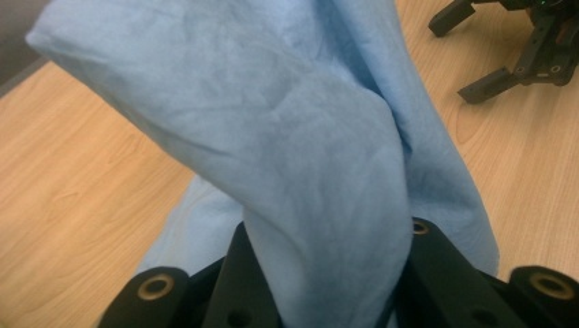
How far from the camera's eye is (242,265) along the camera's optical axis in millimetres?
67

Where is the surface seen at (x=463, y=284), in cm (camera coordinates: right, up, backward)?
(3.4, -2.4, -5.7)

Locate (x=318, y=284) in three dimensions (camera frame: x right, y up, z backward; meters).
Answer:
(0.006, -0.025, -0.061)

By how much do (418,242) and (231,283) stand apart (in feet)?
0.148

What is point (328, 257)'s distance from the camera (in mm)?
62

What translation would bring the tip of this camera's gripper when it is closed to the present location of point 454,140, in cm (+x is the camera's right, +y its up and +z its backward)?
(13.6, 2.9, -14.8)

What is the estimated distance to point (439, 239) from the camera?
0.239 feet

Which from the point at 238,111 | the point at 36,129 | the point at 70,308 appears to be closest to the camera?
the point at 238,111

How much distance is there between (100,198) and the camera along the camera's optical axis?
268 millimetres

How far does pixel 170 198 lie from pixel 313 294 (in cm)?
22.9

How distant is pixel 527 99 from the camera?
0.274 meters

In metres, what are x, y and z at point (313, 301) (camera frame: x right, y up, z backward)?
(0.005, -0.028, -0.061)

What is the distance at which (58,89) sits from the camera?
0.343 metres

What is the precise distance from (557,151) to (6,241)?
0.479 m

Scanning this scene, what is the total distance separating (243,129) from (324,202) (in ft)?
0.075

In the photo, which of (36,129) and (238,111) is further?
(36,129)

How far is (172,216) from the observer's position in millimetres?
248

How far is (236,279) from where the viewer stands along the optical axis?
63 millimetres

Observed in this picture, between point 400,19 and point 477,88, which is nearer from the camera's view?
point 477,88

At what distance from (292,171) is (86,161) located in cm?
30.3

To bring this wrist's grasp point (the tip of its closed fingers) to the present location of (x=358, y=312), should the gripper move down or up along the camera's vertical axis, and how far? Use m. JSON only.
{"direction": "down", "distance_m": 0.025}

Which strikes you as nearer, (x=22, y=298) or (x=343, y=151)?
(x=343, y=151)

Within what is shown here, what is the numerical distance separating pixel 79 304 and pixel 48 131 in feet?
0.630

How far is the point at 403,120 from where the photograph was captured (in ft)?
0.274

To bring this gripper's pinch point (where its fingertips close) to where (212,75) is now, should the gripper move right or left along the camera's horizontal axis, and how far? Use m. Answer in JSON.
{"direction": "left", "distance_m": 0.026}

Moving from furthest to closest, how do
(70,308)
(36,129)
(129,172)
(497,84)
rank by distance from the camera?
(36,129), (129,172), (497,84), (70,308)

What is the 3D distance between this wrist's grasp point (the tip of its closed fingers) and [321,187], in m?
0.050
